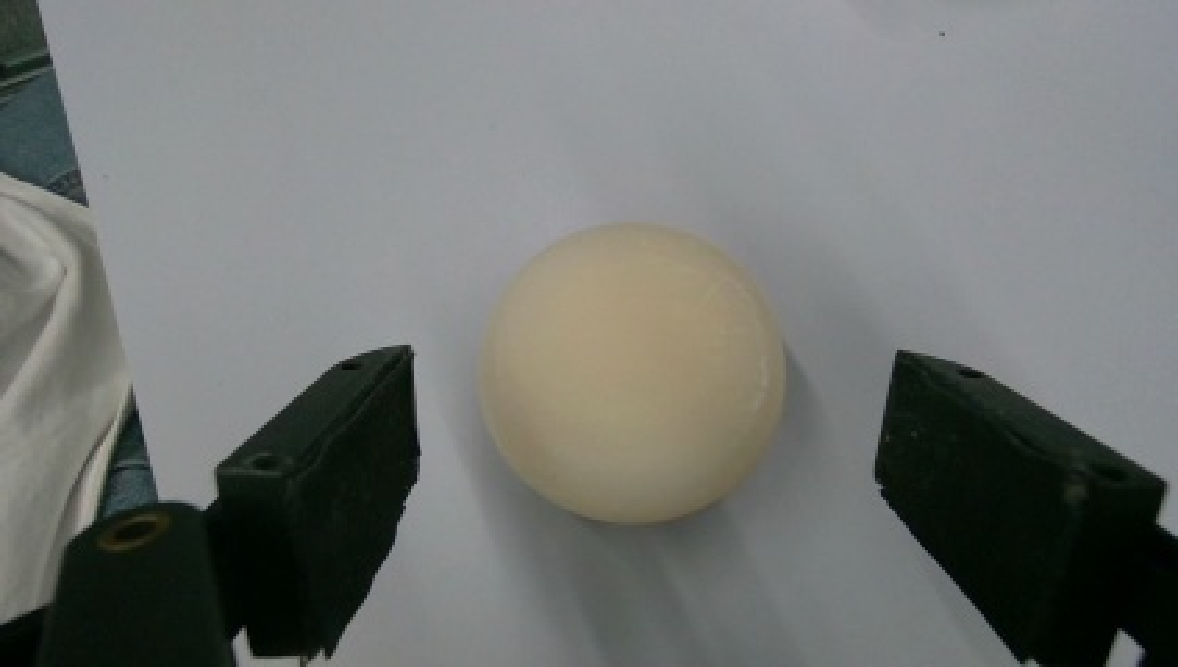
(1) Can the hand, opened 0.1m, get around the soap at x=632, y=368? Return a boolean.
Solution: True
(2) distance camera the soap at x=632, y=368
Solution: 0.127m.
